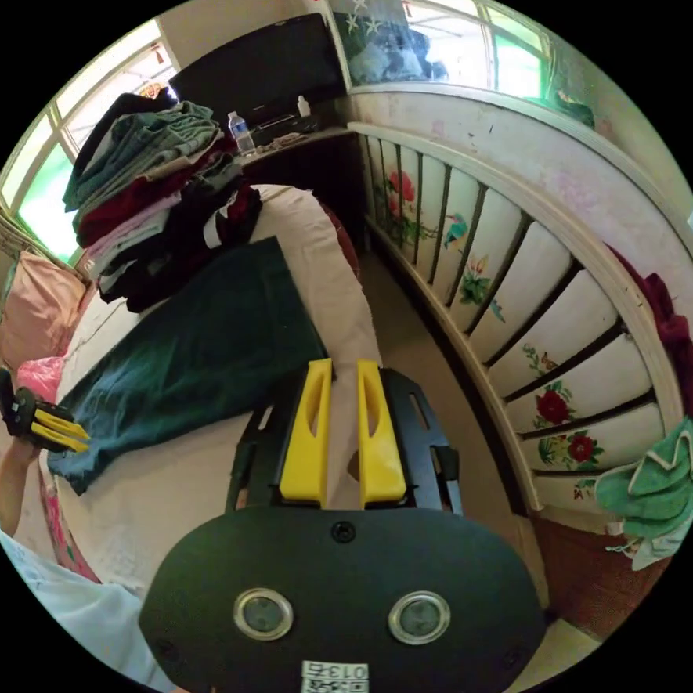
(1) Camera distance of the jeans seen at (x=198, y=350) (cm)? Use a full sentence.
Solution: The depth of the jeans seen at (x=198, y=350) is 29.8 centimeters.
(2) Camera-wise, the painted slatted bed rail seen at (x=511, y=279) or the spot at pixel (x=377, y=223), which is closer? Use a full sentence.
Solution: In this photo, of the painted slatted bed rail seen at (x=511, y=279) and the spot at pixel (x=377, y=223), the one closer to the camera is the painted slatted bed rail seen at (x=511, y=279).
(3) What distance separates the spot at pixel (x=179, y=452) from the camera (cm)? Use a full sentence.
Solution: Relative to the camera, the spot at pixel (x=179, y=452) sits at a depth of 24.1 centimeters.
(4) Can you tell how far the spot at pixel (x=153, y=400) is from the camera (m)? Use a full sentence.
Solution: The spot at pixel (x=153, y=400) is at a depth of 0.265 meters.
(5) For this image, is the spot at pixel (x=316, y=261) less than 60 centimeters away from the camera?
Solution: Yes
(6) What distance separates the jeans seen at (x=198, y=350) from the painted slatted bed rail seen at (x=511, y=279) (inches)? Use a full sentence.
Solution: The distance from the jeans seen at (x=198, y=350) to the painted slatted bed rail seen at (x=511, y=279) is 27.8 inches.
